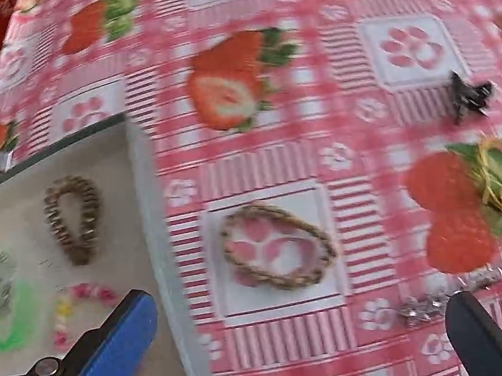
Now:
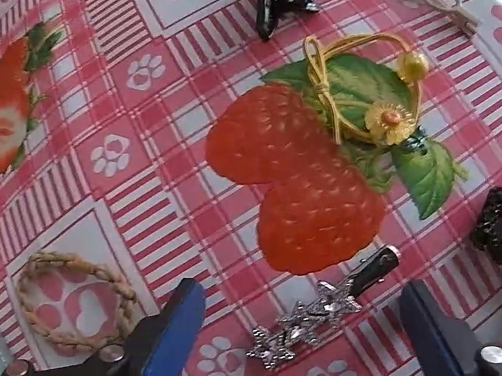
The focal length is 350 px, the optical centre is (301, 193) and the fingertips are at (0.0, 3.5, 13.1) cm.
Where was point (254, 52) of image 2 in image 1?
[444, 127]
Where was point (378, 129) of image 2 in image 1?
out of view
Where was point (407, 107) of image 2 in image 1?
out of view
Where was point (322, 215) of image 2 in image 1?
[464, 241]
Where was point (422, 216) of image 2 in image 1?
out of view
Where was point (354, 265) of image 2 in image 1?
[473, 276]
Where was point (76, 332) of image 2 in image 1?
[269, 268]
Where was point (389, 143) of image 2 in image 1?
out of view
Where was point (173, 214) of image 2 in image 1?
[374, 211]
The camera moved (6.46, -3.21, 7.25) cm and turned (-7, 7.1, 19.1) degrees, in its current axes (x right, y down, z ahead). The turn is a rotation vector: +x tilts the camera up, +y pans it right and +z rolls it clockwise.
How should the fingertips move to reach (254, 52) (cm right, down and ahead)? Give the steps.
Match in image 1: (444, 127)
Lens distortion: too large to triangulate
Depth ≈ 14.0 cm
Right of the camera ≈ -2.0 cm
Down from the camera ≈ -6.0 cm
From the fingertips = (right, down, depth) − fingertips = (-2.0, -6.0, 14.0) − (0.0, 3.5, 13.1) = (-2.0, -9.5, 0.9) cm
Would closing now pinch that exact spot? no
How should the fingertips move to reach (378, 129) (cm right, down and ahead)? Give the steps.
Match in image 1: out of view, so can't triangulate
Depth ≈ 12.4 cm
Right of the camera = (x − centre x) × depth ÷ focal length = (378 − 301) × 12.4 ÷ 350 = 2.7 cm
Down from the camera = (y − centre y) × depth ÷ focal length = (129 − 193) × 12.4 ÷ 350 = -2.3 cm
From the fingertips = (right, down, depth) − fingertips = (2.7, -2.3, 12.4) − (0.0, 3.5, 13.1) = (2.7, -5.8, -0.7) cm
Would closing now pinch that exact spot? no
